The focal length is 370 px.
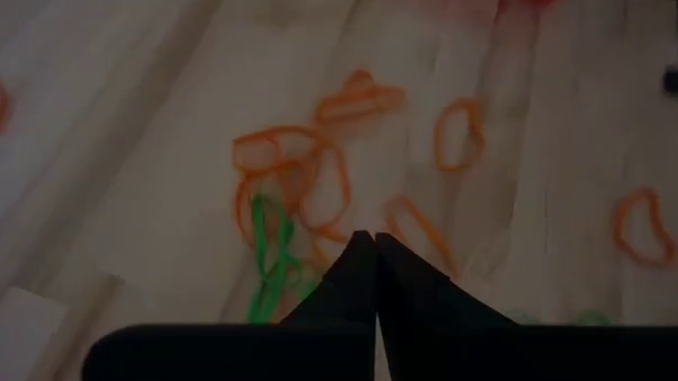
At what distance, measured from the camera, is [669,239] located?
0.955ft

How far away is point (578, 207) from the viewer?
0.966 feet

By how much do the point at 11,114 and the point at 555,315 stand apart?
438 mm

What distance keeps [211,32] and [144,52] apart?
5.9 centimetres

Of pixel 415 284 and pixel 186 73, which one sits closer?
pixel 415 284

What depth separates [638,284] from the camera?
0.275 metres

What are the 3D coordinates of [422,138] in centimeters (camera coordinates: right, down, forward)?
(7.1, -4.4, 30.6)

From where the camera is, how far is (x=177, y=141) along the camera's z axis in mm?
286

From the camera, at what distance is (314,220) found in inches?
10.72

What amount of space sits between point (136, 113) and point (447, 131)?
0.255 metres

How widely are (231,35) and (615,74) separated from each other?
0.370 meters

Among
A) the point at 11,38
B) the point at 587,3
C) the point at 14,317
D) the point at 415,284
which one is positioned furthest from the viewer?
the point at 587,3

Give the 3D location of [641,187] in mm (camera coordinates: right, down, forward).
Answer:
(260, -2, 307)

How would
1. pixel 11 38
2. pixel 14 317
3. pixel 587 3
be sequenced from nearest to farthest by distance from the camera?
1. pixel 14 317
2. pixel 11 38
3. pixel 587 3

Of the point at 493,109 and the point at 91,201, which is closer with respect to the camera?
the point at 91,201

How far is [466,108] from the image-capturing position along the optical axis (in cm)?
32.0

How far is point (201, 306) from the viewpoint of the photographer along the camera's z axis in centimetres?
24.5

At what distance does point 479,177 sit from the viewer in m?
0.297

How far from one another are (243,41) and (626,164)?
1.169 feet

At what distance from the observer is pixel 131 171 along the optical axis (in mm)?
274

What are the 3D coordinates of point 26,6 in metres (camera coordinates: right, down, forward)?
(-0.273, -0.161, 0.320)

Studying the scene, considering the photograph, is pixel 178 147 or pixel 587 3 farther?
pixel 587 3

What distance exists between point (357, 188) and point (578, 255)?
0.592 feet
